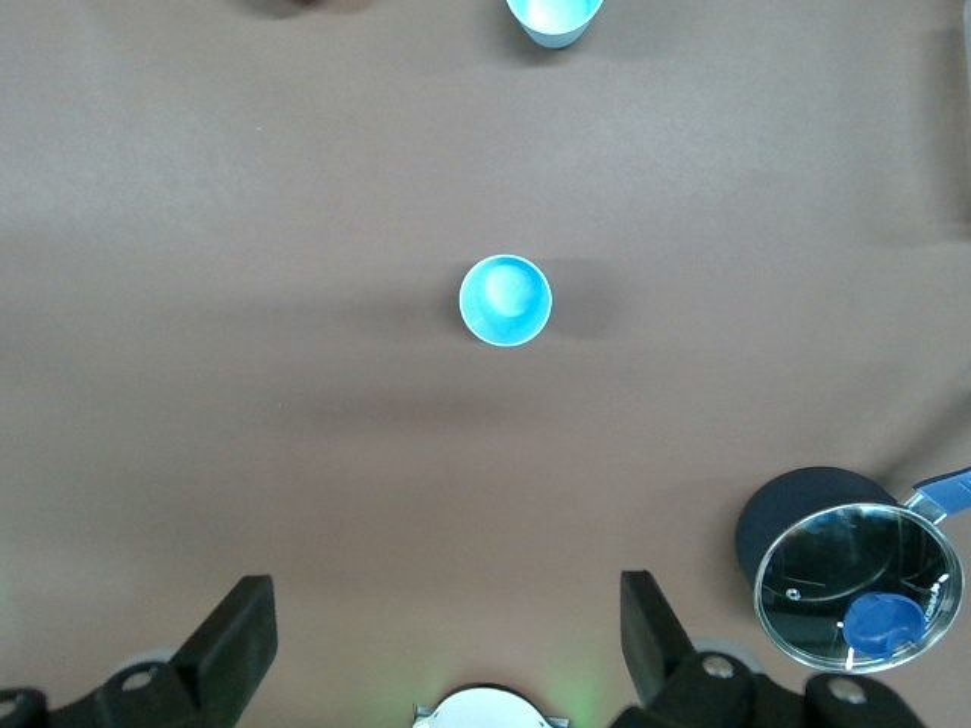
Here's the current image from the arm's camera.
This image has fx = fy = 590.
Where's the blue cup at [504, 294] relative to you, gripper frame, all three ways in centimeters?
right by 3, up by 8, forward by 39
